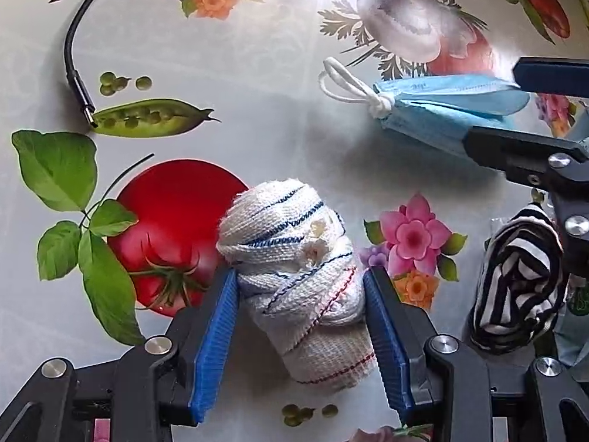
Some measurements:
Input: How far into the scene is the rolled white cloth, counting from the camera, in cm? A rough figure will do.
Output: 11
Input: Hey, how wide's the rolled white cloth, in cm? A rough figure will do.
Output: 4
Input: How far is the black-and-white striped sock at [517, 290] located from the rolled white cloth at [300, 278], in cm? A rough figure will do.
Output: 12
